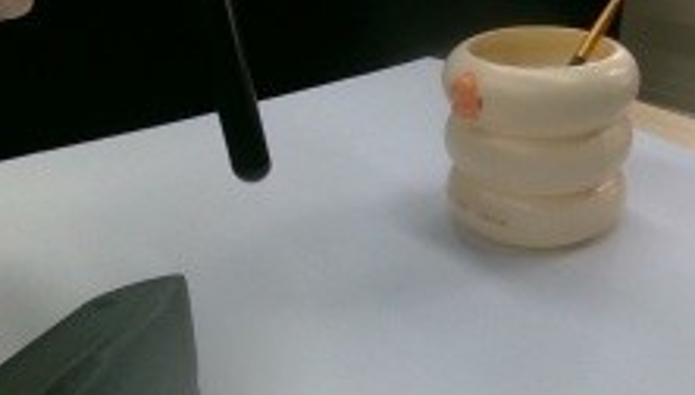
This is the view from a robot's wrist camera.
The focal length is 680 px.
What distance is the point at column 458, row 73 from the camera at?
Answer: about 33.7cm
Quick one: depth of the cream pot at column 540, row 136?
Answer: about 32.1cm
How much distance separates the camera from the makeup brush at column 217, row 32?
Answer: about 19.8cm
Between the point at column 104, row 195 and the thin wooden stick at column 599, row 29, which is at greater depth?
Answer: the point at column 104, row 195
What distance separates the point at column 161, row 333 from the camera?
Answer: about 8.2cm
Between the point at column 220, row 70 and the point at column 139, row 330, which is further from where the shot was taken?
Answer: the point at column 220, row 70
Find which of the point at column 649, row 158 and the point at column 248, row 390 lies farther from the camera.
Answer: the point at column 649, row 158
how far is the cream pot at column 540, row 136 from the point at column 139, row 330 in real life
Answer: about 27.3cm
